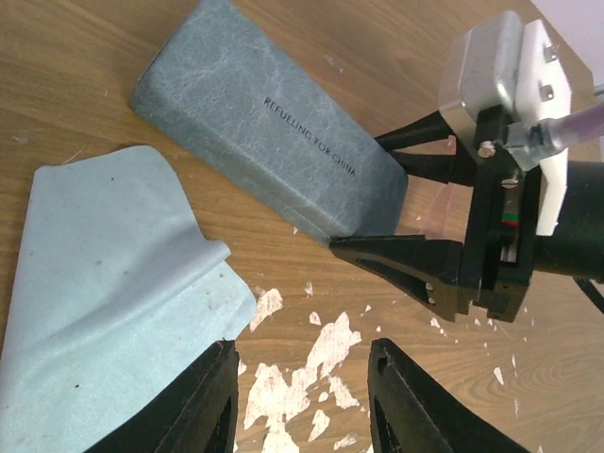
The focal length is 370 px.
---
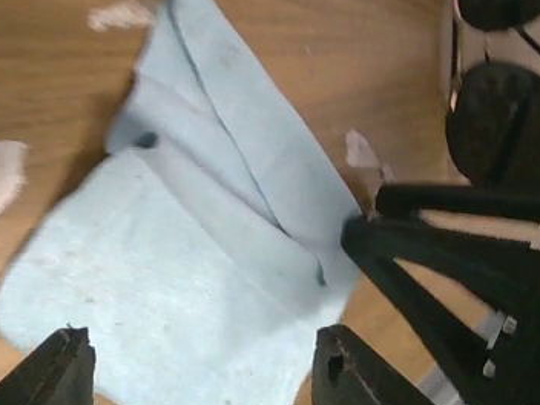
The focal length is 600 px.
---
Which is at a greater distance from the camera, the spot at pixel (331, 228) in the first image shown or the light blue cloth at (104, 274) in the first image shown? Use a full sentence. Of the spot at pixel (331, 228) in the first image shown and the light blue cloth at (104, 274) in the first image shown, the more remote from the camera is the spot at pixel (331, 228) in the first image shown.
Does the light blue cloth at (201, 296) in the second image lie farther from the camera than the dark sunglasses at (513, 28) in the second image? no
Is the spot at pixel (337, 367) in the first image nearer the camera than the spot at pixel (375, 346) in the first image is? no
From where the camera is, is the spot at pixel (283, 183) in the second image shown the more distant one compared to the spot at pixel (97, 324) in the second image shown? yes
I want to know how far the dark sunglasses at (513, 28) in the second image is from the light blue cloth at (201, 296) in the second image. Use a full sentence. The dark sunglasses at (513, 28) in the second image and the light blue cloth at (201, 296) in the second image sit about 18.9 cm from each other.
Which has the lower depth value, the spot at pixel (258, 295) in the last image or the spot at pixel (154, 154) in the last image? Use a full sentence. The spot at pixel (258, 295) in the last image and the spot at pixel (154, 154) in the last image differ in depth, and the closer of them is the spot at pixel (154, 154) in the last image.
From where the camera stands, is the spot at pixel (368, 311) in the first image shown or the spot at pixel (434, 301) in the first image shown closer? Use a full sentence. Of the spot at pixel (434, 301) in the first image shown and the spot at pixel (368, 311) in the first image shown, the one nearer the lens is the spot at pixel (434, 301) in the first image shown.
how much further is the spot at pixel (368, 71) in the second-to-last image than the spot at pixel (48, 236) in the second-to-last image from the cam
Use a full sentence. From the camera, the spot at pixel (368, 71) in the second-to-last image is more distant than the spot at pixel (48, 236) in the second-to-last image by 14.1 cm.
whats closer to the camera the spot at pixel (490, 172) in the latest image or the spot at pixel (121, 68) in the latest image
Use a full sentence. Of the spot at pixel (490, 172) in the latest image and the spot at pixel (121, 68) in the latest image, the lower depth value goes to the spot at pixel (121, 68) in the latest image.
